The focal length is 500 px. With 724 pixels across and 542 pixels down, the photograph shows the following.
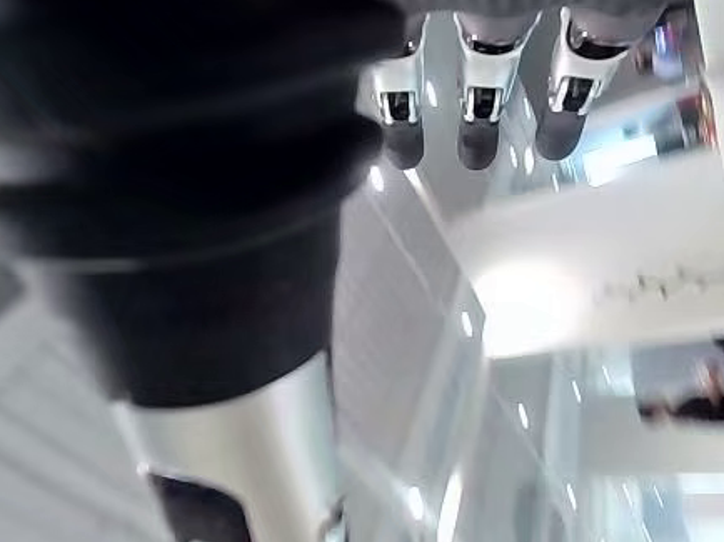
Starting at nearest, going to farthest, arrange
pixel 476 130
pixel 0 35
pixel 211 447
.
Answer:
pixel 0 35
pixel 211 447
pixel 476 130

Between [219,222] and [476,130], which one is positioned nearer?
[219,222]

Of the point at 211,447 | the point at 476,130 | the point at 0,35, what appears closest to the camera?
the point at 0,35

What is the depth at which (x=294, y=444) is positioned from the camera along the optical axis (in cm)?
7.5

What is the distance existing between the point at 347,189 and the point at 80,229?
29 mm

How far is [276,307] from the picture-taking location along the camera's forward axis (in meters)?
0.07

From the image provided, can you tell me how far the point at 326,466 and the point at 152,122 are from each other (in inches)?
2.20

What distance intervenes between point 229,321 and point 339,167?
0.076 feet

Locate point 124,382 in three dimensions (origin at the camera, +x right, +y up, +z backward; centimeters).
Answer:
(-3.0, -1.4, -6.8)

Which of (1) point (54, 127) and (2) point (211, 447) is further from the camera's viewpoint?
(2) point (211, 447)

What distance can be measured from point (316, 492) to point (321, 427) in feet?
0.04

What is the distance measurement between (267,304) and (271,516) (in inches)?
1.38

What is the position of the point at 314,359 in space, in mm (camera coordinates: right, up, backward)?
(-7, -13, -73)

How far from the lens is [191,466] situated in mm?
73

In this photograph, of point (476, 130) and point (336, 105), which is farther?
point (476, 130)

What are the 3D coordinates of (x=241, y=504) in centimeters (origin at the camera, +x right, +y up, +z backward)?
(-1.7, -3.4, -7.5)

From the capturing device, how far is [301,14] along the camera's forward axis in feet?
0.17

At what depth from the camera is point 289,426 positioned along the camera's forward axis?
0.07 metres

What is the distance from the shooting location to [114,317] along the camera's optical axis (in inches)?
2.49

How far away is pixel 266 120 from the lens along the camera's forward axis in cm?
5.6

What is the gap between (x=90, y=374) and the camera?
2.77 inches

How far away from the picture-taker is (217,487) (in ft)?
0.24

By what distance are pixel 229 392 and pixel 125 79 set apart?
0.04 metres
